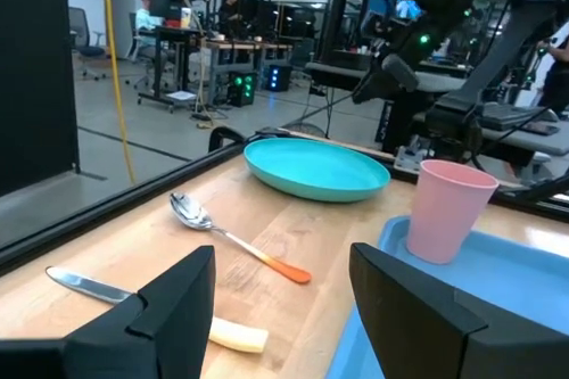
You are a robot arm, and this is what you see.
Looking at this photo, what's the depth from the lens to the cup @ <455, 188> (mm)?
396 millimetres.
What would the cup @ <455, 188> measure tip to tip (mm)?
127 millimetres.
